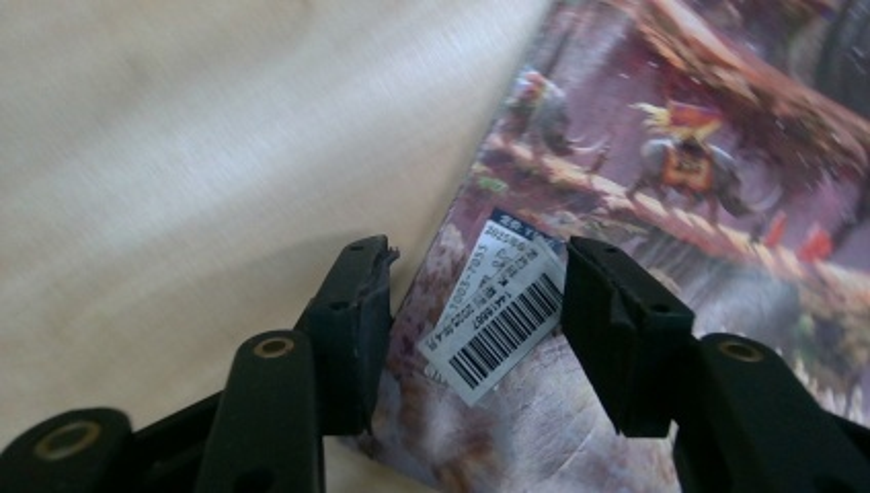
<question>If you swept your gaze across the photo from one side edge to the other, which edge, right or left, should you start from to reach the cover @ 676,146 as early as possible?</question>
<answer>right</answer>
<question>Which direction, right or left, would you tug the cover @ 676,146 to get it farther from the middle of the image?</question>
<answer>right</answer>
